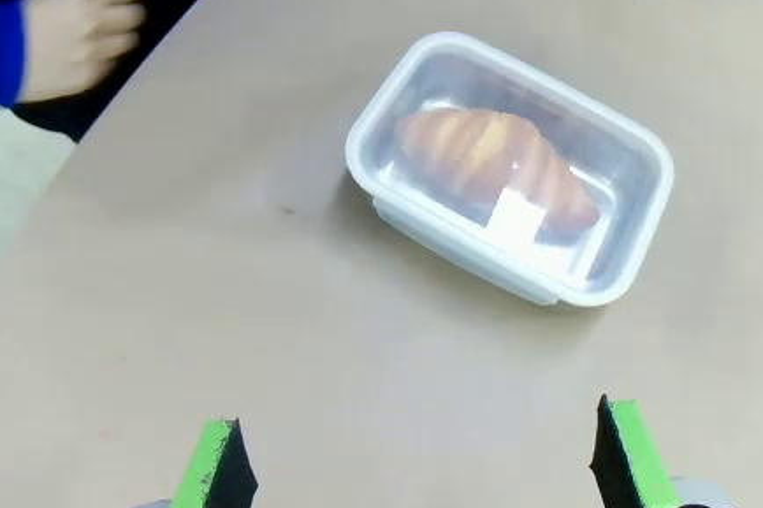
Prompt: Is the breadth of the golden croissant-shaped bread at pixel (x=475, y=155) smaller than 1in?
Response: No

